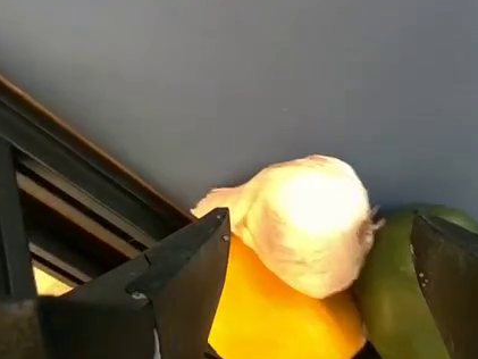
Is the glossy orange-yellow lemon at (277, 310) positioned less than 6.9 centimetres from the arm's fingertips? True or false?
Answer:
True
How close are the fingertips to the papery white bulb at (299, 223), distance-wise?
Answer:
0.005 metres
